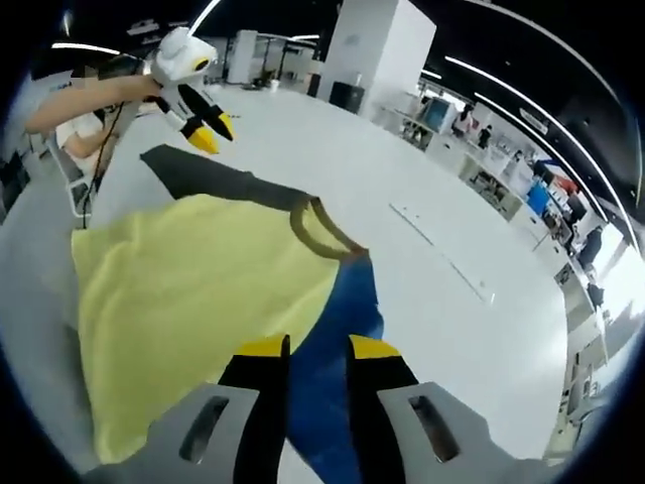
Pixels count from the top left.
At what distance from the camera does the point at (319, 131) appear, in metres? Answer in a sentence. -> From the viewpoint of this photo, the point at (319, 131) is 0.669 metres away.
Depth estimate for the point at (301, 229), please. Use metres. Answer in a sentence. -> The estimated depth of the point at (301, 229) from the camera is 0.306 metres.
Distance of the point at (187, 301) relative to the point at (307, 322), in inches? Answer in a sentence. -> The point at (307, 322) and the point at (187, 301) are 5.2 inches apart.
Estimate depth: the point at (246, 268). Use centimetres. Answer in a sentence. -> The depth of the point at (246, 268) is 24.1 centimetres.
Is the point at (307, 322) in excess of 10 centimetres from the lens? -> Yes
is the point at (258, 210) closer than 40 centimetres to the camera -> Yes
